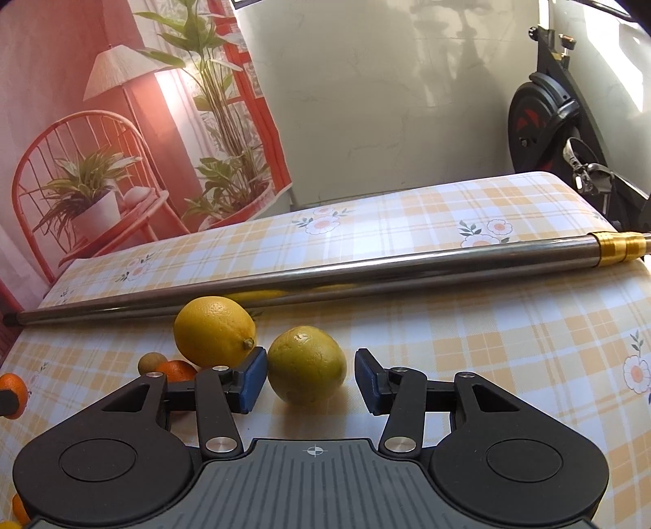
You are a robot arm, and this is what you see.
> From where this photo was taken, how far away is the yellow lemon at (215,331)?
[A] 18.9 cm
[B] 8.7 cm
[C] 4.1 cm
[A]
> Range to the greenish lemon at (306,364)?
[A] 13.5 cm
[B] 6.7 cm
[A]
> I want to know how far the spot at (527,376) is from the camera.
[A] 14.6 cm
[B] 52.6 cm
[C] 99.6 cm
[D] 27.7 cm
[A]
> Which object, the spot at (356,99) or the spot at (317,340), has more distance to the camera?
[A] the spot at (356,99)
[B] the spot at (317,340)
[A]
> What depth does the camera see the spot at (104,390) at?
[A] 14.3 cm
[B] 23.0 cm
[C] 36.8 cm
[B]
> Give the depth of the spot at (359,211) relative to the camera.
[A] 7.4 cm
[B] 15.8 cm
[C] 3.5 cm
[D] 33.6 cm
[D]
> depth of the spot at (340,85)
[A] 160.4 cm
[B] 253.6 cm
[C] 64.2 cm
[D] 101.5 cm
[D]
